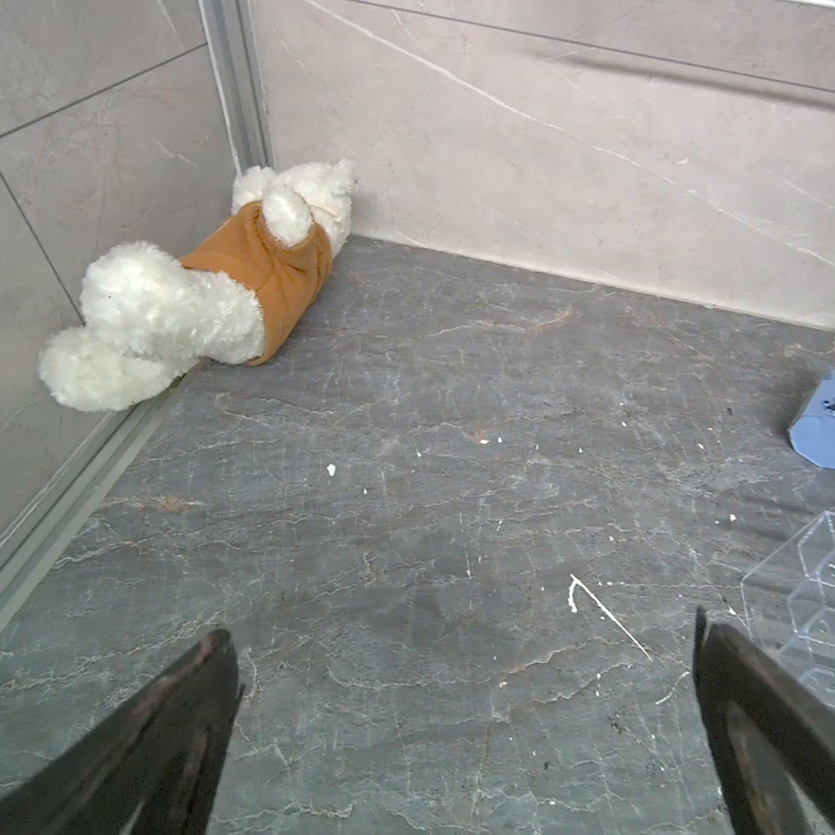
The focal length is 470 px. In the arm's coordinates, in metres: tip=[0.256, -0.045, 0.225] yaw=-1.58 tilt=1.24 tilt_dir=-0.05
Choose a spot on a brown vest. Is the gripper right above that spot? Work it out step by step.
Brown vest: pixel (284, 273)
Where the gripper would land: (427, 803)
Gap right in the picture: about -0.142 m
Gap up in the picture: about 0.322 m
Picture right, in the arm's axes = (cos(yaw), sin(yaw)) = (cos(-1.58), sin(-1.58)) = (-0.009, -1.000)
Picture up, in the arm's axes = (-sin(yaw), cos(yaw)) = (1.000, -0.009)
Move = gap right * picture right + gap up * picture up = -0.142 * (-0.009, -1.000) + 0.322 * (1.000, -0.009) = (0.323, 0.139) m
Goal = tip + move = (0.256, -0.045) + (0.323, 0.139) = (0.579, 0.094) m
Distance to move = sqrt(0.323^2 + 0.139^2) = 0.352 m
Lined up (within 0.02 m)? 0.352 >= 0.02, so no
